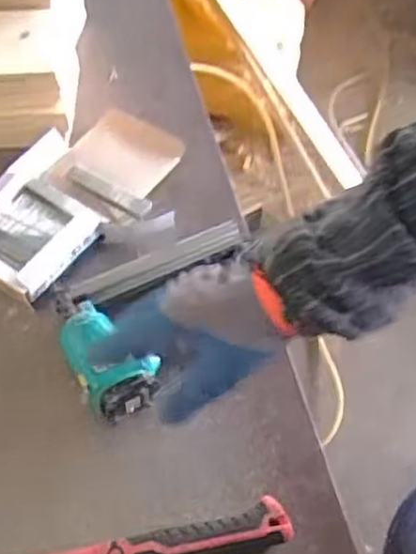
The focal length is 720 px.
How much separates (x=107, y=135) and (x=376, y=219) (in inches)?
17.64

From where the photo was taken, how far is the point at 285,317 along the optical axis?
0.498 metres

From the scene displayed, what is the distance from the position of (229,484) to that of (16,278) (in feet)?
0.990

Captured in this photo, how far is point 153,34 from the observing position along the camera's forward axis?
1188 millimetres

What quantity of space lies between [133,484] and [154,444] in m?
0.042

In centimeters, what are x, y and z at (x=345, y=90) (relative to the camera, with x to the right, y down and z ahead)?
(37.4, -50.7, 208.4)

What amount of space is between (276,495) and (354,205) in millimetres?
277

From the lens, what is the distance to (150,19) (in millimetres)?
1201

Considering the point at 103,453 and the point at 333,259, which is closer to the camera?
the point at 333,259

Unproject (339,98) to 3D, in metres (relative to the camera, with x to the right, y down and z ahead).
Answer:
(0.355, -0.482, 2.060)

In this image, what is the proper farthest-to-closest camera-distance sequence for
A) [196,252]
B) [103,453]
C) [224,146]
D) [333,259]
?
[224,146] → [196,252] → [103,453] → [333,259]

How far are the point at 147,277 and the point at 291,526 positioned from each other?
28.6 centimetres

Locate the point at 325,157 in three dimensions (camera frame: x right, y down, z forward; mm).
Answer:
(317, -320, 2033)

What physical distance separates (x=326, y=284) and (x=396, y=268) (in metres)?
0.049

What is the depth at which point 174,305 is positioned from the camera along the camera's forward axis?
0.526m

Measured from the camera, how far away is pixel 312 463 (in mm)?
654

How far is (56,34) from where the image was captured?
0.939m

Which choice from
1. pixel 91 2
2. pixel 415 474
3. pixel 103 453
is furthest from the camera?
pixel 415 474

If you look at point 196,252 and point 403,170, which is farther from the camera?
point 196,252

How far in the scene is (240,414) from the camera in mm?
678

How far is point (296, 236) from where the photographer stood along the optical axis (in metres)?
0.511

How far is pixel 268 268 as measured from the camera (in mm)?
515

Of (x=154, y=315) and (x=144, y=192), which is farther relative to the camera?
(x=144, y=192)
